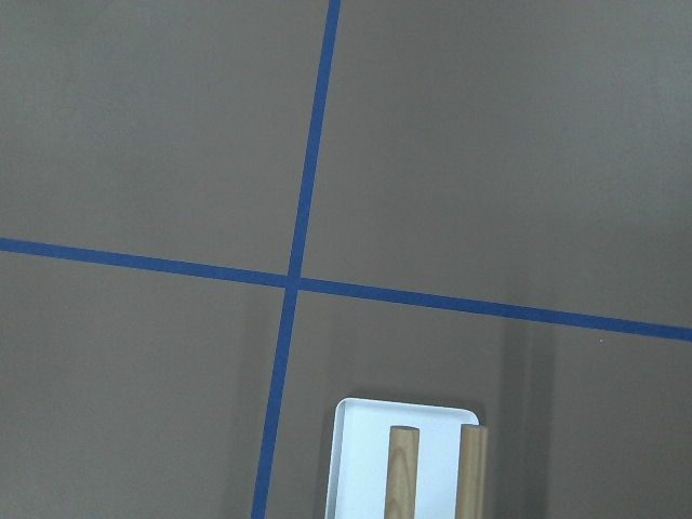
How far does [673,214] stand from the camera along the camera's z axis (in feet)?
1.335

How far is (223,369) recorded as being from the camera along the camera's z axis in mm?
383

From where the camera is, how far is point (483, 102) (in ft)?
1.383

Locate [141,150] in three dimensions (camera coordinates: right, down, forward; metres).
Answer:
(-0.168, -0.091, 0.412)

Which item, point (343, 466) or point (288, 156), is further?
point (288, 156)

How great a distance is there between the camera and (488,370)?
0.385 meters

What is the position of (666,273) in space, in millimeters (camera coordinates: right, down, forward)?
(254, 8, 399)

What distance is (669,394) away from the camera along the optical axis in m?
0.383

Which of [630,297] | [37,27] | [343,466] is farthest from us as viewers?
[37,27]

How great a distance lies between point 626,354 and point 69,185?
0.460 meters

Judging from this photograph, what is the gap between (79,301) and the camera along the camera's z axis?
15.38 inches

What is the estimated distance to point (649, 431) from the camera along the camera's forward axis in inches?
14.90

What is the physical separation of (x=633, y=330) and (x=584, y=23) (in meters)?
0.265

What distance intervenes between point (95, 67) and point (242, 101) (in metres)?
0.129

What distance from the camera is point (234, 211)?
0.404 metres

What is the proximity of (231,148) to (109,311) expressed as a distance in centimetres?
16.1

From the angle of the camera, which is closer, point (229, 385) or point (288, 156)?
point (229, 385)

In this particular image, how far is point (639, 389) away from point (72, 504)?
1.416ft

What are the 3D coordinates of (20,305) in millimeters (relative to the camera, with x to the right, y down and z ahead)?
(-254, 33, 390)

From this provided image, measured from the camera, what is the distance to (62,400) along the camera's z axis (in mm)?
378

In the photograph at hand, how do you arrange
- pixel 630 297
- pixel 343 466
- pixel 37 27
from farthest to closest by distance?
1. pixel 37 27
2. pixel 630 297
3. pixel 343 466
